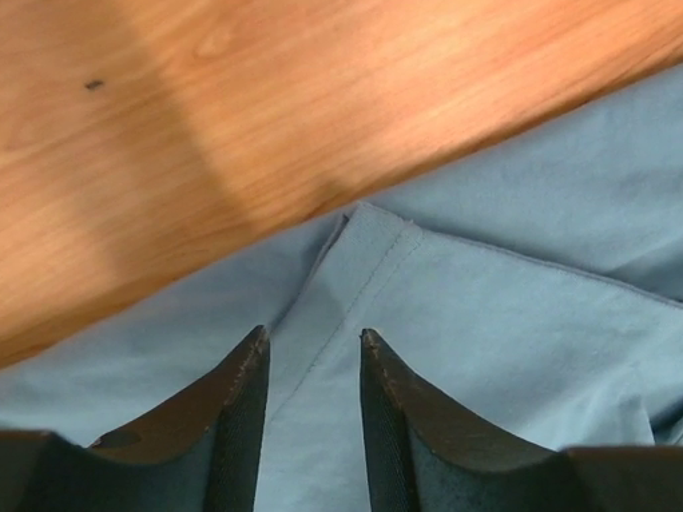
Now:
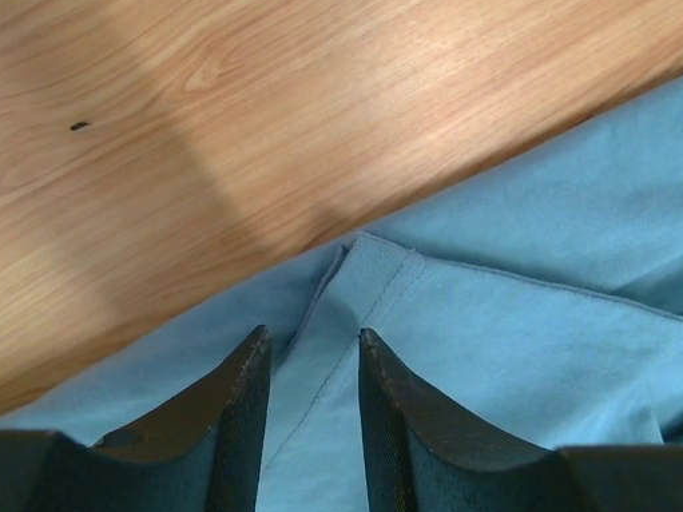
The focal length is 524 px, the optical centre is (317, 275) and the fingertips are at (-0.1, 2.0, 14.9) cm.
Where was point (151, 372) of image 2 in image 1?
[153, 331]
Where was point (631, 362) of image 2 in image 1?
[621, 344]
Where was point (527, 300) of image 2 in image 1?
[521, 277]
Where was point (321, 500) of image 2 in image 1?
[313, 471]
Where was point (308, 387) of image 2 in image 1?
[304, 354]
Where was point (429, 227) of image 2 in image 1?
[428, 201]
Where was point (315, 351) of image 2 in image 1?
[313, 318]
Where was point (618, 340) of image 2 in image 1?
[609, 321]
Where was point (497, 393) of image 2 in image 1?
[490, 371]
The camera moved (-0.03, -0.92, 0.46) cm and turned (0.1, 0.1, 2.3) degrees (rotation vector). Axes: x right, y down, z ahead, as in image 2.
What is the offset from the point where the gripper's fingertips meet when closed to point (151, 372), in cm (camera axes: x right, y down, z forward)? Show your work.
In image 1: (153, 331)
Lens distortion: small
With the camera's turn undone = (153, 331) rotated by (-0.1, -0.1, -2.3) degrees = (154, 339)
Disparity in y = 339 - 372 = -33 px
Pixels from centre = 339 - 275 = 64 px
Depth = (focal length * move down - pixels from centre * move ahead) / disparity = (524 * (-0.92) - 64 * 0.46) / (-33) = (-482.08 - 29.44) / (-33) = -511.52 / (-33) = 15.5 cm
Right of the camera = (x - centre x) * depth / focal length = (151 - 317) * 15.5 / 524 = -4.9 cm
Down from the camera = (y - centre y) * depth / focal length = (372 - 275) * 15.5 / 524 = 2.9 cm
Offset = (right, down, depth) - fingertips = (-4.9, 2.9, 15.5) - (-0.1, 2.0, 14.9) = (-4.8, 0.9, 0.6) cm
Between the fingers? maybe
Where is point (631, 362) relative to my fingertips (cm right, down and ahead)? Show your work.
In image 1: (621, 344)
Lens distortion: small
With the camera's turn undone = (621, 344) rotated by (-0.1, -0.1, -2.3) degrees = (622, 333)
Disparity in y = 333 - 362 = -29 px
Pixels from centre = 333 - 275 = 58 px
Depth = (focal length * move down - pixels from centre * move ahead) / disparity = (524 * (-0.92) - 58 * 0.46) / (-29) = (-482.08 - 26.68) / (-29) = -508.76 / (-29) = 17.5 cm
Right of the camera: about 10.6 cm
Down from the camera: about 3.0 cm
Offset = (right, down, depth) - fingertips = (10.6, 3.0, 17.5) - (-0.1, 2.0, 14.9) = (10.7, 1.0, 2.6) cm
Between the fingers? no
